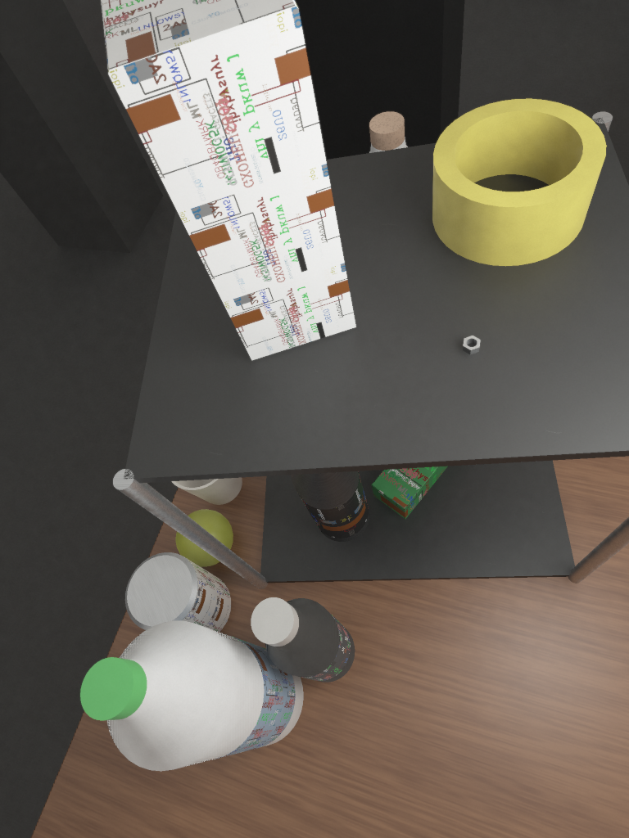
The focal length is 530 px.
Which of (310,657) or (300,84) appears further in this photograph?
(310,657)

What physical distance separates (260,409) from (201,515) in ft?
0.995

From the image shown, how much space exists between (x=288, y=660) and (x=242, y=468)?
183mm

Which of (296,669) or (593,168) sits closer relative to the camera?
(593,168)

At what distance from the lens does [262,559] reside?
0.613m

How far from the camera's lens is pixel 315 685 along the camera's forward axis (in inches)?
21.61

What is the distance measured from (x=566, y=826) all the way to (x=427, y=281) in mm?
478

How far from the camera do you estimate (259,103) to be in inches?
8.43

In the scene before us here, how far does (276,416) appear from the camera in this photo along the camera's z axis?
0.330 metres

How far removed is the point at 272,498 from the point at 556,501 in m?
0.321

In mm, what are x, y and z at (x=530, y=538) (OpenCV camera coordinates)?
(231, 127, 571)

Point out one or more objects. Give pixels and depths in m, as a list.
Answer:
- nut [471, 340]: 0.327 m

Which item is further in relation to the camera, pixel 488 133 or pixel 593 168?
pixel 488 133

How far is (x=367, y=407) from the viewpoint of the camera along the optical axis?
321 mm

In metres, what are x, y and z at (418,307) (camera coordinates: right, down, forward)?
(0.068, -0.073, 0.349)

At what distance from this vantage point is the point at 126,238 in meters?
1.913

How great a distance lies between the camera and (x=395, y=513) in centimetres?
61.0

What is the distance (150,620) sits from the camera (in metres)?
0.499
